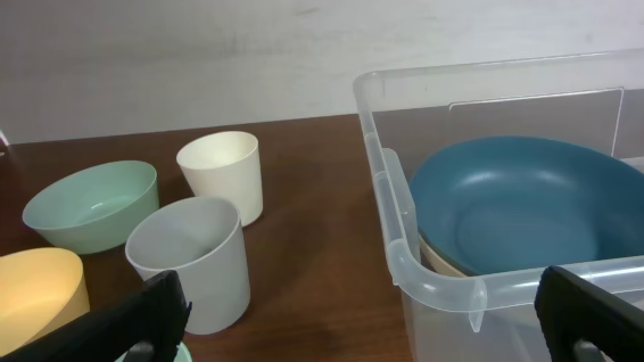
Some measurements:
Question: Which side of the green bowl seen at 89,208 is the blue plate seen at 529,203 on in the image, left or right?
Answer: Right

Question: Would the gripper's fingertips be past the blue plate seen at 529,203 after a 10 cm push forward? True or false?
Answer: False

